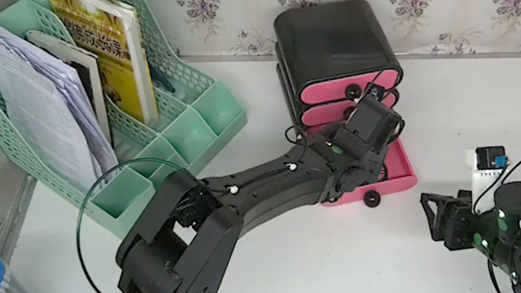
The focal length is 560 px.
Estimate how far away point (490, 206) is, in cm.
67.2
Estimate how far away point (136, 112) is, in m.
1.05
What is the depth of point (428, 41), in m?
1.25
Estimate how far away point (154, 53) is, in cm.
115.1
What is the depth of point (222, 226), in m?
0.52
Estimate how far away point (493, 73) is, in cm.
122.3
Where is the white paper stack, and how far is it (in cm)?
(78, 146), 88.2 cm
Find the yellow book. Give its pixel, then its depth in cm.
(104, 26), 94.1 cm
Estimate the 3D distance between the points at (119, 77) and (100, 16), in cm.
13.0
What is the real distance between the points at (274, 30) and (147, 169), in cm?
35.1
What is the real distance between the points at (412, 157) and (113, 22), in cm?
58.7
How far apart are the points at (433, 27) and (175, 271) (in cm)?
87.2
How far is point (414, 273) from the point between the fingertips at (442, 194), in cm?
15.7
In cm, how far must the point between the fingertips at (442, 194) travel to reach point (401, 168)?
17.7
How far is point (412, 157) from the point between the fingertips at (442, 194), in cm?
21.0
